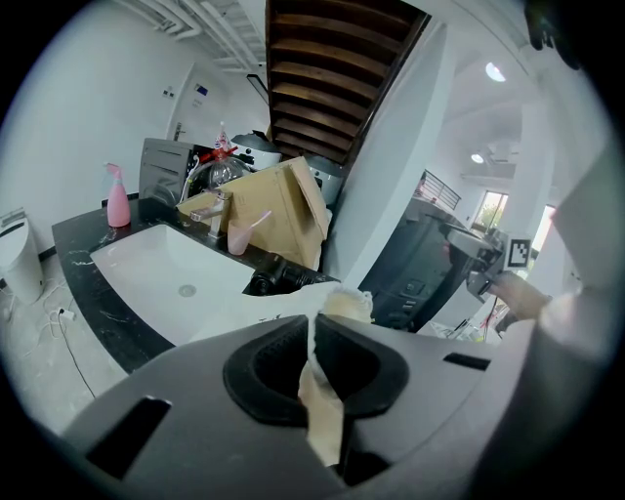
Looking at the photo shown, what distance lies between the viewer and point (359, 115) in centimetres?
131.7

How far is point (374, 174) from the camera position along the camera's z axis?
0.978m

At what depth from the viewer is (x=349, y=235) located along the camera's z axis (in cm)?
105.6

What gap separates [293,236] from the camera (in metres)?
0.491

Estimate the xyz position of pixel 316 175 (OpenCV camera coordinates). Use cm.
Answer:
(6.6, -64.8, 130.3)

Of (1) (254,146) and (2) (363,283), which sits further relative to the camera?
(1) (254,146)

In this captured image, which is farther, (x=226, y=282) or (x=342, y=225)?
(x=342, y=225)

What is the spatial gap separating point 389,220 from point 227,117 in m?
3.495

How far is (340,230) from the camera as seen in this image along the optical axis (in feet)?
4.570

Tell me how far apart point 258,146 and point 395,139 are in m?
1.152

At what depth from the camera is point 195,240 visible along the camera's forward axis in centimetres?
43.7

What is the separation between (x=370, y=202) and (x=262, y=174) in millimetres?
711

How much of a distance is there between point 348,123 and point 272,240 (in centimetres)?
193.5

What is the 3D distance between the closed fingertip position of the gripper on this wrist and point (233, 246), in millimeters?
415

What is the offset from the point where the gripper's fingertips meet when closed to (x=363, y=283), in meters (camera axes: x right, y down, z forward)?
(0.359, 0.216, 0.838)

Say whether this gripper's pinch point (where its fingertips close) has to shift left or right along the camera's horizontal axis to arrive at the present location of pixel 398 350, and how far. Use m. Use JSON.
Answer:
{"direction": "right", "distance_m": 0.034}

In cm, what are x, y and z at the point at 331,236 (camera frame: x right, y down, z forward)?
(25.2, -8.7, 169.2)

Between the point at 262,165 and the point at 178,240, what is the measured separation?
3.744 ft

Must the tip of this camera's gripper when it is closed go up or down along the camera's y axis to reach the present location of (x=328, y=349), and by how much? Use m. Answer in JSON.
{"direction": "down", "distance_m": 0.019}

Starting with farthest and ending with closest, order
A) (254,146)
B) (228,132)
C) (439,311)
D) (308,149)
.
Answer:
(228,132) > (308,149) > (254,146) > (439,311)

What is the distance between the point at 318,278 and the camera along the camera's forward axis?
0.514 meters

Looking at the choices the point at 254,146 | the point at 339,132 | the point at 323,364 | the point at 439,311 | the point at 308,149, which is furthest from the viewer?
the point at 308,149

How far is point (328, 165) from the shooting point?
4.248 feet

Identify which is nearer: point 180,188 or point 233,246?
point 233,246

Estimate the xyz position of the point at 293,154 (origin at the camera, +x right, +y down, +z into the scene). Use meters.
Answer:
(-0.276, -1.516, 2.256)

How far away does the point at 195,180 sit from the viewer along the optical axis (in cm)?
63.5

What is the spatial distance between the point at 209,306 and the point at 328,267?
101.5cm
